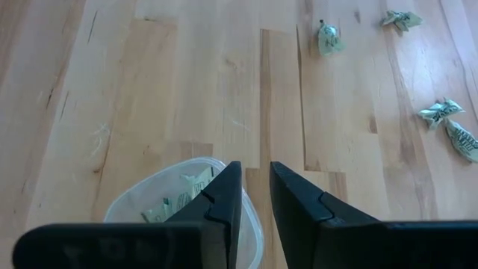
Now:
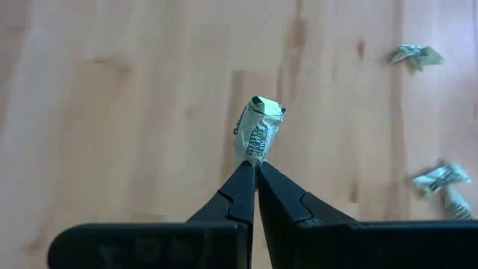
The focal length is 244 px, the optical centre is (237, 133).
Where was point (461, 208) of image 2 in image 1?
[463, 133]
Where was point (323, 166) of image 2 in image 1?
[343, 103]
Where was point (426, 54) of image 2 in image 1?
[408, 17]
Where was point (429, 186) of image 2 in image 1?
[433, 117]
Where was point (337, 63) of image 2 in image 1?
[341, 26]
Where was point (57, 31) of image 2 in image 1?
out of view
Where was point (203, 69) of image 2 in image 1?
[235, 27]
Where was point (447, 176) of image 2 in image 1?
[446, 109]
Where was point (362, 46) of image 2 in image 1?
[358, 13]
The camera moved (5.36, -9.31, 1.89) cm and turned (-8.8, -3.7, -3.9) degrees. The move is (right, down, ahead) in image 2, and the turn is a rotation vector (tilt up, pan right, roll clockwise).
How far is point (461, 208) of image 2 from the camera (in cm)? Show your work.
In image 1: (463, 133)
Lens distortion: small
With the camera's turn undone = (463, 133) rotated by (8.8, 3.7, 3.9) degrees = (497, 111)
Disparity in y = 111 - 208 = -97 px
Pixels from centre = 111 - 133 = -22 px
Depth = (focal length * move down - pixels from centre * move ahead) / disparity = (244 * (-9.31) - (-22) * 1.89) / (-97) = (-2271.64 - (-41.58)) / (-97) = -2230.06 / (-97) = 23.0 cm
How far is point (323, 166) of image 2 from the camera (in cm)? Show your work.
In image 1: (343, 103)
Lens distortion: small
With the camera's turn undone = (343, 103) rotated by (8.8, 3.7, 3.9) degrees = (369, 71)
Disparity in y = 71 - 166 = -95 px
Pixels from centre = 71 - 133 = -62 px
Depth = (focal length * move down - pixels from centre * move ahead) / disparity = (244 * (-9.31) - (-62) * 1.89) / (-95) = (-2271.64 - (-117.18)) / (-95) = -2154.46 / (-95) = 22.7 cm
